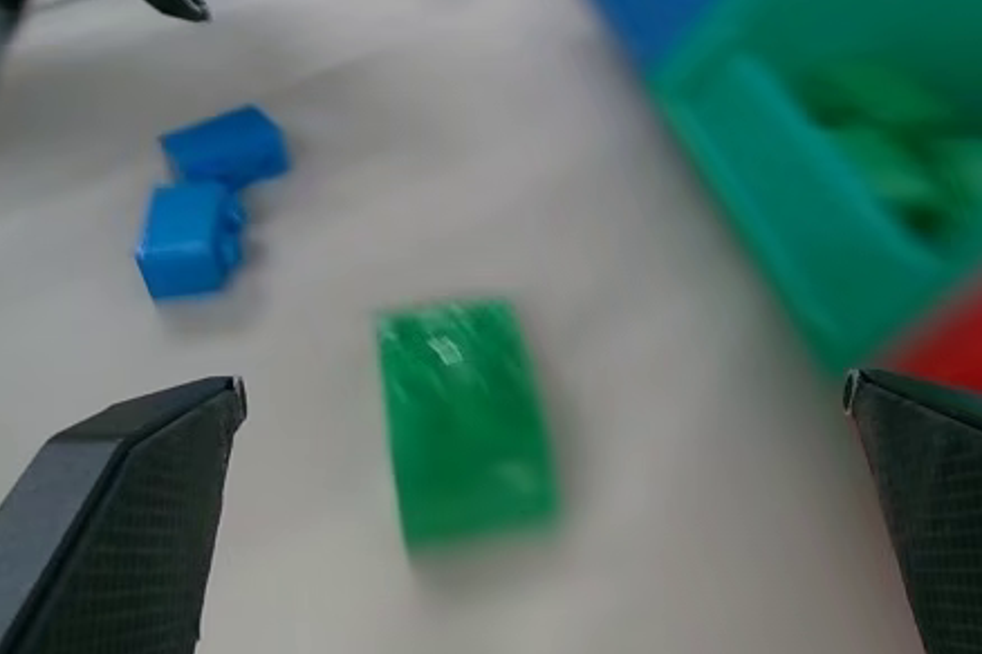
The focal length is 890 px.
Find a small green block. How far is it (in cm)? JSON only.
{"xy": [471, 466], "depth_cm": 17.0}
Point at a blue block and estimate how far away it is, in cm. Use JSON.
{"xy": [189, 251], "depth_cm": 22.0}
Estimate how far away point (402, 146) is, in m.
0.27
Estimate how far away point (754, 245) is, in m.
0.20
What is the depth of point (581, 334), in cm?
21.0
